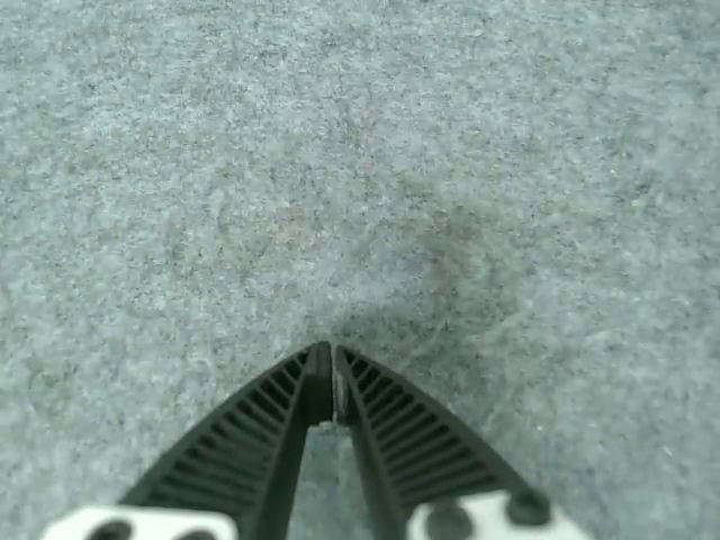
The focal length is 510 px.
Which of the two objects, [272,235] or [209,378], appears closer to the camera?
[209,378]

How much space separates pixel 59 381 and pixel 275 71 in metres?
0.14

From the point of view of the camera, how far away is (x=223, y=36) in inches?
8.60

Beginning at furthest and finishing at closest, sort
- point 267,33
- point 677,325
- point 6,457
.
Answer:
point 267,33 > point 677,325 > point 6,457

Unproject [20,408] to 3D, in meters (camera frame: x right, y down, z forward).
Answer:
(-0.102, 0.041, 0.153)

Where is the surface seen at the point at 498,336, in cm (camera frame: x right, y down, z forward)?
(4.7, 2.2, 16.9)

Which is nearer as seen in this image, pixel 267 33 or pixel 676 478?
pixel 676 478

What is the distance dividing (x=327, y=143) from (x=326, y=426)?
10.7 cm

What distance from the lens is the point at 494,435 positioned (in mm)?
156

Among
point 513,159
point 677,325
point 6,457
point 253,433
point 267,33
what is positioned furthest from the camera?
point 267,33

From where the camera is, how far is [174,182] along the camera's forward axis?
18.8 centimetres

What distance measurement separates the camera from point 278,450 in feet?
0.30

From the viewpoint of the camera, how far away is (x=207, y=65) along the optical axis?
0.21m

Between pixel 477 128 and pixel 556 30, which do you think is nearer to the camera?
pixel 477 128

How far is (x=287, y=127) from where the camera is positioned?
200mm

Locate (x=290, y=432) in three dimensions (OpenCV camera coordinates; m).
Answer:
(-0.013, 0.031, 0.099)

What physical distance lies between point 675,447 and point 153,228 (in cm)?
18.5

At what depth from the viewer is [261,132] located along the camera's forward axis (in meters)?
0.20

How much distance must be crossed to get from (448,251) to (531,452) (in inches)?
2.77

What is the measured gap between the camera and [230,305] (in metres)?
0.17

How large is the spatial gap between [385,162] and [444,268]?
4.9 centimetres

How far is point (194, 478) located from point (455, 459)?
0.04 meters

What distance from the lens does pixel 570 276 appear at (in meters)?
0.18
